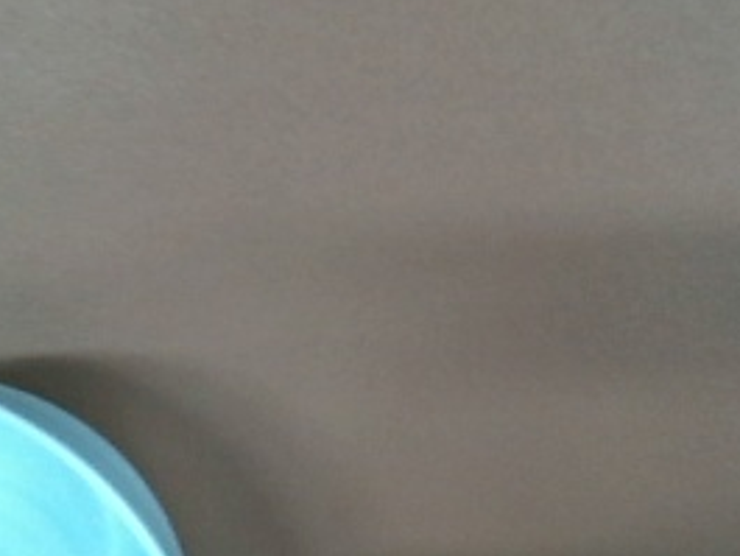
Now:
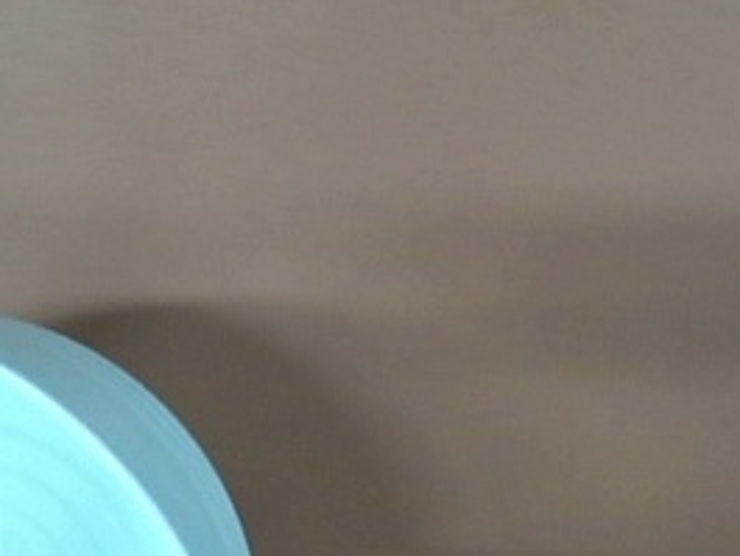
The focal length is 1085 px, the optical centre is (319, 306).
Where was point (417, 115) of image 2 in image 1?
[91, 150]
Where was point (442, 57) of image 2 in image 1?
[109, 93]
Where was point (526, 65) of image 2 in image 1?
[188, 96]
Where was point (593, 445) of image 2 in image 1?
[290, 455]
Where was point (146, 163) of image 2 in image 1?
out of view
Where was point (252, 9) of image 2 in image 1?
out of view
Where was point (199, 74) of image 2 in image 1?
out of view
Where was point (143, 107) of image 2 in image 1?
out of view
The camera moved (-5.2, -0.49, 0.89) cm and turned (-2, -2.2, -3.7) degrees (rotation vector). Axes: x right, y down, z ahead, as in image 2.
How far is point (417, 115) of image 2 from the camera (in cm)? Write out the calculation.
In image 1: (91, 150)
Lens distortion: small
Without the rotation = (91, 150) rotated by (2, 2.2, 3.7) degrees = (145, 99)
Parallax in x = 145 - 417 = -272 px
Pixels from centre = 145 - 319 = -174 px
Depth = (focal length * move right - pixels from centre * move ahead) / parallax = (1085 * (-5.2) - (-174) * 0.89) / (-272) = (-5642 - (-154.86)) / (-272) = -5487.14 / (-272) = 20.2 cm
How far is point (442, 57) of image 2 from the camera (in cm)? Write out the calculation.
In image 1: (109, 93)
Lens distortion: small
Without the rotation = (109, 93) rotated by (2, 2.2, 3.7) degrees = (166, 43)
Parallax in x = 166 - 442 = -276 px
Pixels from centre = 166 - 319 = -153 px
Depth = (focal length * move right - pixels from centre * move ahead) / parallax = (1085 * (-5.2) - (-153) * 0.89) / (-276) = (-5642 - (-136.17)) / (-276) = -5505.83 / (-276) = 19.9 cm
